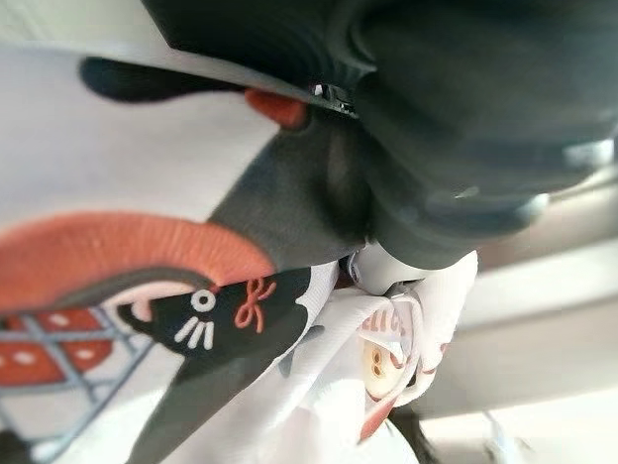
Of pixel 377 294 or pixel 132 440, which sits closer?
pixel 132 440

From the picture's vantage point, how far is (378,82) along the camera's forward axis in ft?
0.203

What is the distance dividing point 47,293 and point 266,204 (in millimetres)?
40

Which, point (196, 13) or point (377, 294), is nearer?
point (196, 13)

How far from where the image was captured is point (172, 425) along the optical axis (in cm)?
6.7

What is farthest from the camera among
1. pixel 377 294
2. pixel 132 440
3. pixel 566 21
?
pixel 377 294

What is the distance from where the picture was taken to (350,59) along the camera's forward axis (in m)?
0.066

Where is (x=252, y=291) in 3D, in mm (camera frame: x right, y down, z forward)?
(-13, 14, 72)

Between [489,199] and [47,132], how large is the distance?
0.079 m

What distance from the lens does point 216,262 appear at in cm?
6.3

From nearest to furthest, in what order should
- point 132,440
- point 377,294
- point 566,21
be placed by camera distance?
point 566,21 → point 132,440 → point 377,294

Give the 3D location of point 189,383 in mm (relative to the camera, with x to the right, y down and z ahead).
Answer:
(-26, 33, 67)

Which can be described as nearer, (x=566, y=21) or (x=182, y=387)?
(x=566, y=21)

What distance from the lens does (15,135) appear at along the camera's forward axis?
47 mm

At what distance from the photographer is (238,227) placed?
63 millimetres

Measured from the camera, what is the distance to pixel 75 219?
51mm

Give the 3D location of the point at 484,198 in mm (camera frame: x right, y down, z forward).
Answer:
(36, -7, 62)

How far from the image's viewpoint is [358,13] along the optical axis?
5.6cm

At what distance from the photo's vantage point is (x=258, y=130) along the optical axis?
6.3cm

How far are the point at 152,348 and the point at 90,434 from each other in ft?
0.060

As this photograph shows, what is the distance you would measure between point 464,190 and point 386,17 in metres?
0.034

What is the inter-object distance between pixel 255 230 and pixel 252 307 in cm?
2.0
